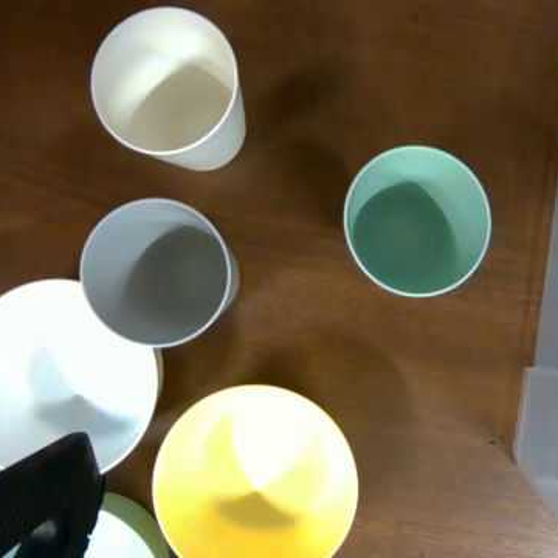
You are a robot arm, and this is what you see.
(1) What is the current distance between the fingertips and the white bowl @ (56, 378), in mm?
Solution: 309 millimeters
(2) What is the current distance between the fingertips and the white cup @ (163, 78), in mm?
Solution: 293 millimeters
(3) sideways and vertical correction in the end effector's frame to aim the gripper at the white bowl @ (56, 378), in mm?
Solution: 193 millimeters left and 134 millimeters down
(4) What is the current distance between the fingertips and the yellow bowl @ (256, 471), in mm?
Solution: 266 millimeters
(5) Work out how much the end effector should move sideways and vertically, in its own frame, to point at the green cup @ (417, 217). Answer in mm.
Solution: 48 millimeters right and 38 millimeters down
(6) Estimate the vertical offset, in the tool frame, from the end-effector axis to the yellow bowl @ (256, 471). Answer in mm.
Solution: 191 millimeters down
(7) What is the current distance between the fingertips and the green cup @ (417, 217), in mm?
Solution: 257 millimeters
